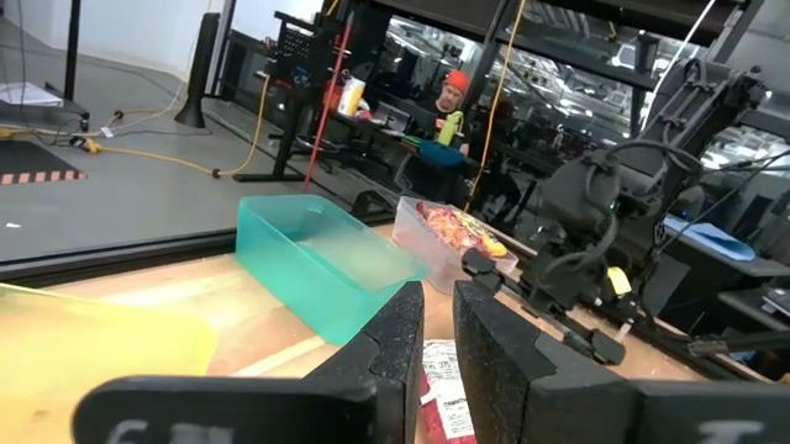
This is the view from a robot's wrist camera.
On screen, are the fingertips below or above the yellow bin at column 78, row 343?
above

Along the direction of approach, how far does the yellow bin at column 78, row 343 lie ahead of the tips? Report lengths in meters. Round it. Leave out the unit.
0.09

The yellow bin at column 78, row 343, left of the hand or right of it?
left

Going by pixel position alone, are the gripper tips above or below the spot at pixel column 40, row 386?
above

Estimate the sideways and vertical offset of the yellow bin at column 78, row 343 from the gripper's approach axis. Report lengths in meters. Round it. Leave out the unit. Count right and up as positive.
(-0.19, -0.08)

